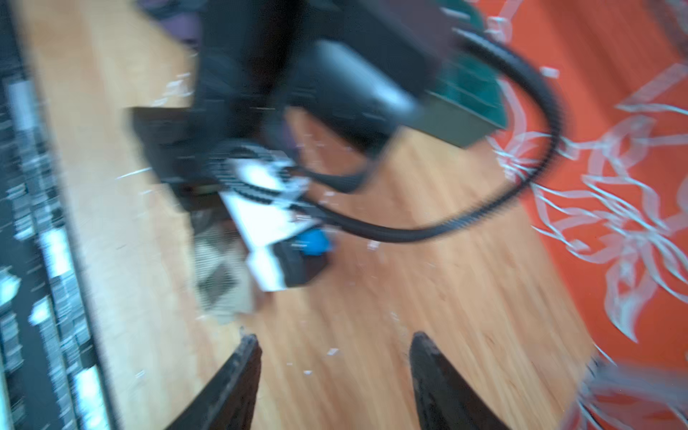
**How far do you reckon the spot at pixel [512, 337] is from the spot at pixel [482, 20], in centimeters?**
61.0

**Please determine how far apart the spot at pixel [305, 349] and the spot at pixel [250, 47] are. Use centimeters.**
25.8

**Looking at this photo, what's the depth of the spot at pixel [122, 106], in centimeters?**
25.2

**Give the depth of the spot at pixel [305, 349] relative to the camera. Use centimeters.**
25.9

